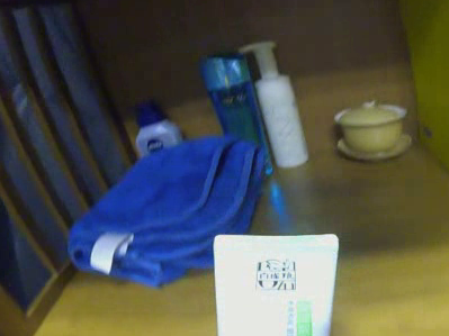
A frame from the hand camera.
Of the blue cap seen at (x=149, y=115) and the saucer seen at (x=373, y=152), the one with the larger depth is the blue cap.
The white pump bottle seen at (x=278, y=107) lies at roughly 17.0 in from the camera.
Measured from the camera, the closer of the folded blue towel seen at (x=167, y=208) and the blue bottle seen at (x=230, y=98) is the folded blue towel.
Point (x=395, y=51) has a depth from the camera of 15.8 in.
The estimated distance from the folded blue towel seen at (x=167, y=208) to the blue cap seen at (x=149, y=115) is 8.4 in.
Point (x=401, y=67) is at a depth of 16.1 in.
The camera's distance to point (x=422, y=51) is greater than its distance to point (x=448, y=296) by 6.0 in.
